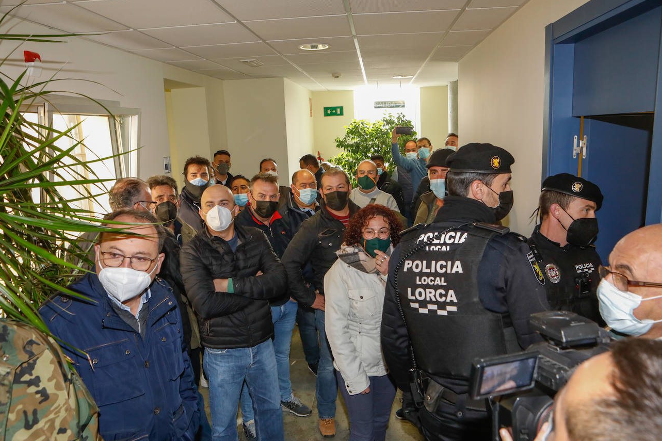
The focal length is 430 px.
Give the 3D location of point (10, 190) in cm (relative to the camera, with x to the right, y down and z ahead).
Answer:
(-93, -9, 126)

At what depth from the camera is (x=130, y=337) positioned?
1589mm

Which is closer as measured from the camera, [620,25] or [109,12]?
[620,25]

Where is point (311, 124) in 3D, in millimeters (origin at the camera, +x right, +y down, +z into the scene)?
(-505, -2480, 11185)

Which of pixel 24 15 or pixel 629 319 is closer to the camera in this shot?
pixel 629 319

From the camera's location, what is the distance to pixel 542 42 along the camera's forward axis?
3.23 m

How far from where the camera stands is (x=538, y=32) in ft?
10.8

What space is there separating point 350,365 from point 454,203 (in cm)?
94

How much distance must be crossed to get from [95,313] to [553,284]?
2005 millimetres

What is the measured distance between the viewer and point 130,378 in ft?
5.10

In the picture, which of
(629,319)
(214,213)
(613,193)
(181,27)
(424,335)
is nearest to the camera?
(629,319)

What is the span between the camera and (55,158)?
132cm

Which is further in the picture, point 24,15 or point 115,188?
point 24,15

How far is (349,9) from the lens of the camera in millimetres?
3528

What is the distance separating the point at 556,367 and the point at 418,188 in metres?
4.34

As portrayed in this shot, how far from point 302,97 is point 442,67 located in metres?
3.47

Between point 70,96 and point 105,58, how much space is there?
97cm

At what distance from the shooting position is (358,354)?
7.11 ft

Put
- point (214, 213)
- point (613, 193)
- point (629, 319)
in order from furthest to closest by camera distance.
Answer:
point (613, 193)
point (214, 213)
point (629, 319)

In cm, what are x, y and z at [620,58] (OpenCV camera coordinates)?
(162, -91, 241)

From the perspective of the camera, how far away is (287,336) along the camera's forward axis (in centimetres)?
319

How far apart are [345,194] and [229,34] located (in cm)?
223

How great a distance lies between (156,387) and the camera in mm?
1624
